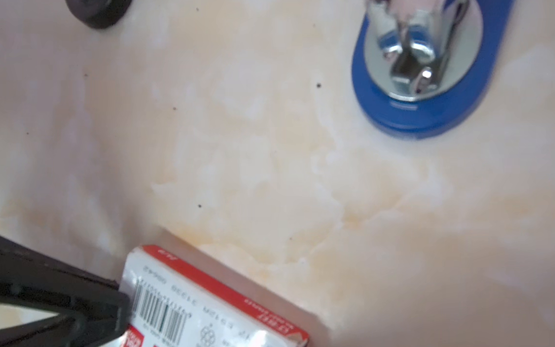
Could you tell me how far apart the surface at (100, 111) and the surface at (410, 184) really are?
13.4 centimeters
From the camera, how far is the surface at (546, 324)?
6.9 centimeters
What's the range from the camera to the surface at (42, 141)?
17.4 centimeters
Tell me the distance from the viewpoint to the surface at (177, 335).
10.7 centimeters
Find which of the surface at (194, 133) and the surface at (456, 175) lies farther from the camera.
the surface at (194, 133)
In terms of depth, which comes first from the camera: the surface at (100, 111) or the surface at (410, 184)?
the surface at (410, 184)
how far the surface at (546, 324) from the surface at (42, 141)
21.1 centimeters
